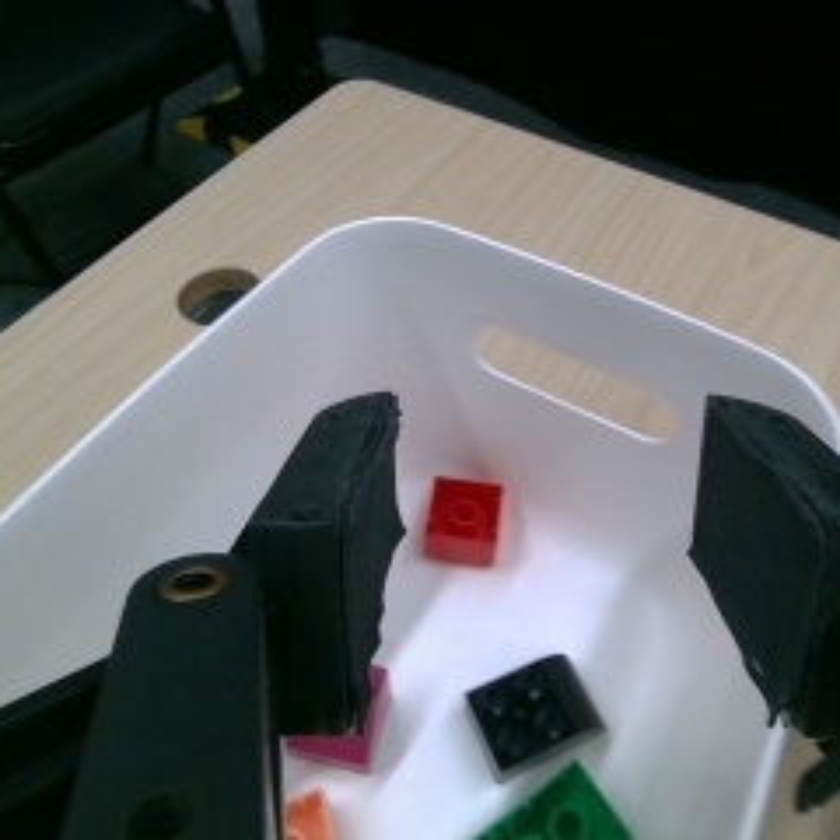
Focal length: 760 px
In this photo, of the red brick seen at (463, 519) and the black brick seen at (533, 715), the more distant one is the red brick.
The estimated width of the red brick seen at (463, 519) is 1.3 inches.
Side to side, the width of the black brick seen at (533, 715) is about 1.6 inches.
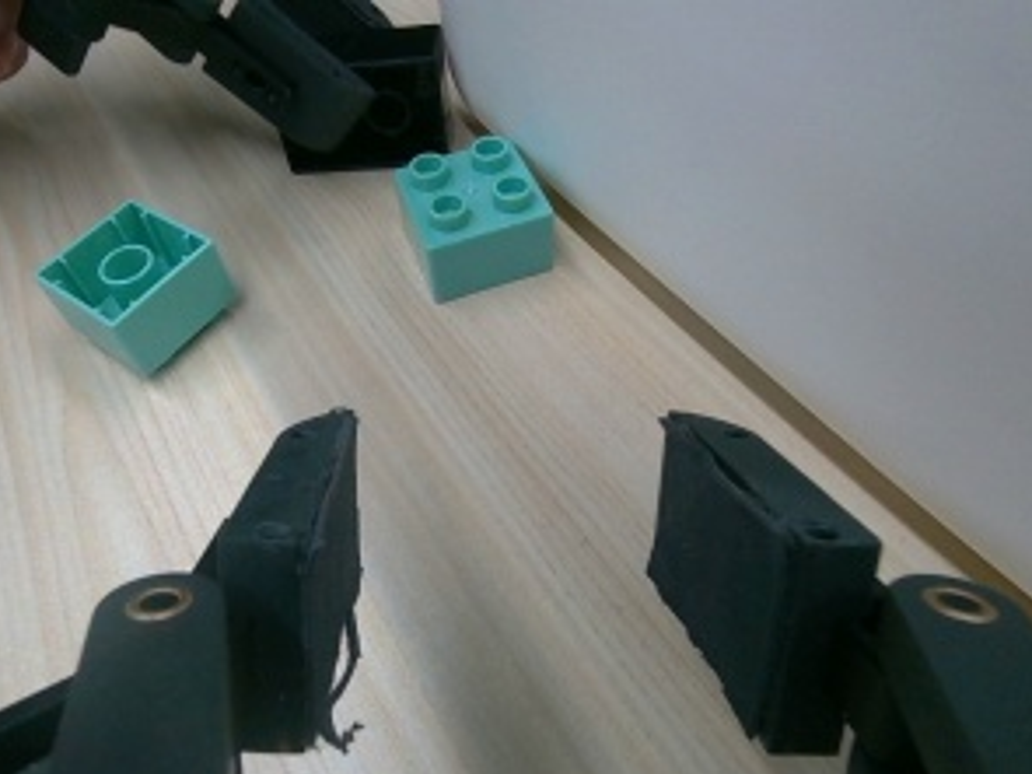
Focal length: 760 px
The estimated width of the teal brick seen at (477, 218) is 1.3 inches.
